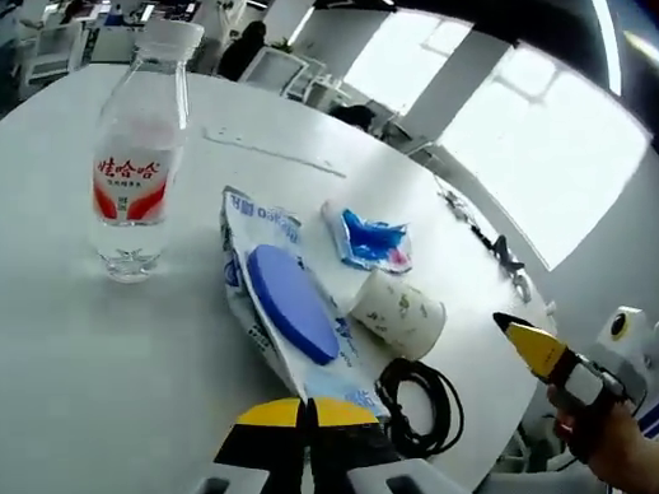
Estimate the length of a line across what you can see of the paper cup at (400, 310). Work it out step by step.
Real span ≈ 5.6 cm
Endpoints: (381, 338), (416, 289)
Span in pixels = √((416 - 381)² + (338 - 289)²) = 60 px
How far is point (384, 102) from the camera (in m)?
2.835
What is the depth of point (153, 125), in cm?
10.1
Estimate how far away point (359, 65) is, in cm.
309.7
